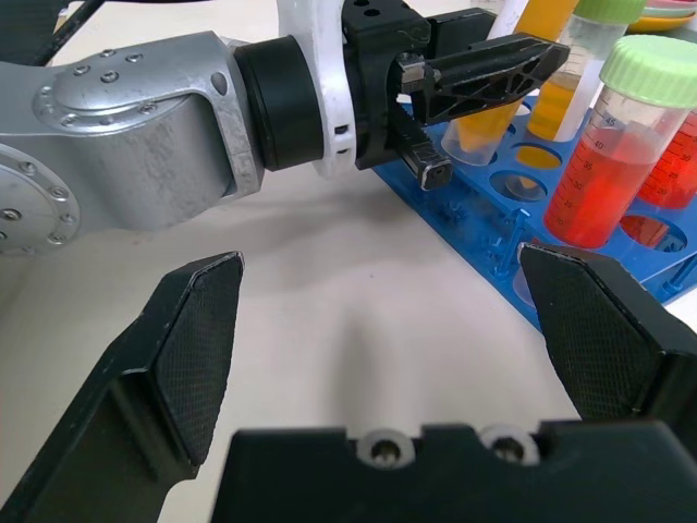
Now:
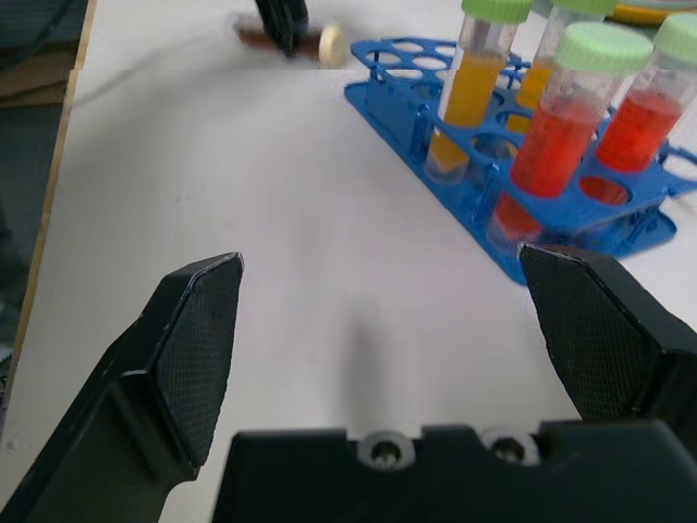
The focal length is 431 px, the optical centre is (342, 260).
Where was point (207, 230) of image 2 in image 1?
hidden
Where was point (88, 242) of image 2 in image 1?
[67, 284]
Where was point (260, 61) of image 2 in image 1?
hidden
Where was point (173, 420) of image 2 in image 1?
on the gripper
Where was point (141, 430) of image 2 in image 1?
on the gripper
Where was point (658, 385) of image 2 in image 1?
on the gripper
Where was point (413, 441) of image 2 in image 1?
on the gripper
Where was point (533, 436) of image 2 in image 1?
on the gripper
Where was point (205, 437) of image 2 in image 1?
on the gripper
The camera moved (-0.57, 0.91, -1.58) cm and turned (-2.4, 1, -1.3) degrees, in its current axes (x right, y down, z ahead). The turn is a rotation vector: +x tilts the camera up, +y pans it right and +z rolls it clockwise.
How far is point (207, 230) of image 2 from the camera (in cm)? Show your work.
Match in image 1: hidden, so can't triangulate
Depth by eye ~ 23.0 cm
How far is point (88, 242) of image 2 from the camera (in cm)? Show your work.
Match in image 1: (67, 284)
Lens distortion: small
Corrected for the turn = (67, 284) rotated by (2.4, -1, 1.3) degrees = (56, 260)
Disparity in x = 56 - 88 = -32 px
Pixels from centre = 56 - 342 = -286 px
Depth = (focal length * move right - pixels from centre * move ahead) / disparity = (431 * (-0.57) - (-286) * (-1.58)) / (-32) = (-245.67 - 451.88) / (-32) = -697.55 / (-32) = 21.8 cm
